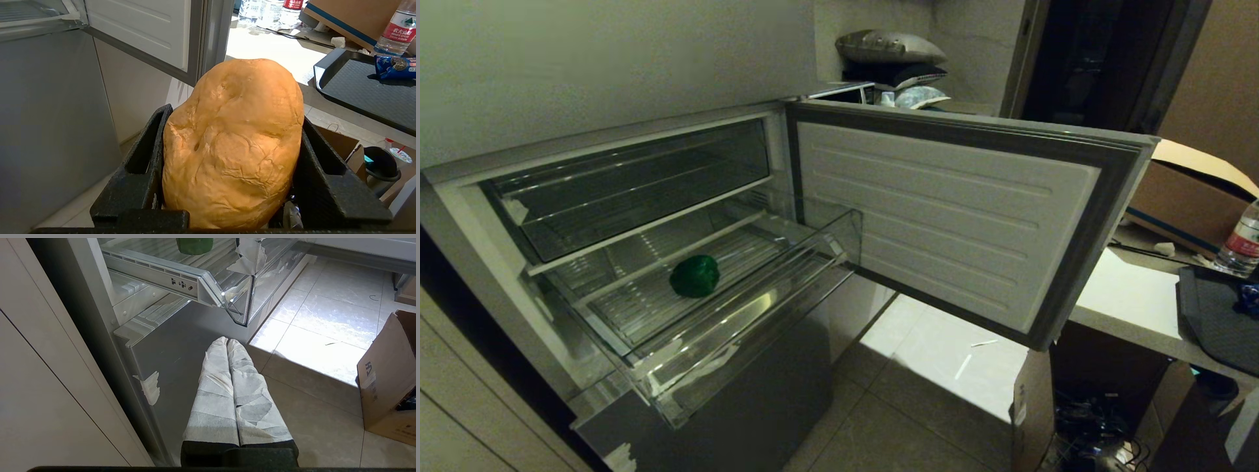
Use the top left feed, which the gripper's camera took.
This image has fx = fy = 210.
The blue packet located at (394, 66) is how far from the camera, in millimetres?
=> Its depth is about 424 mm.
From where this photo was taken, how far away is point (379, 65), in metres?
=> It's about 0.438 m away.
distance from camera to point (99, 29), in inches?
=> The camera is 20.6 in from point (99, 29).
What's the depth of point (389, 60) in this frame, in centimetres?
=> 42.8 cm.
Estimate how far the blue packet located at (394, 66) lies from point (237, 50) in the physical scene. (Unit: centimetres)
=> I'd say 33.2 cm.
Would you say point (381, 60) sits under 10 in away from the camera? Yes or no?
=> no
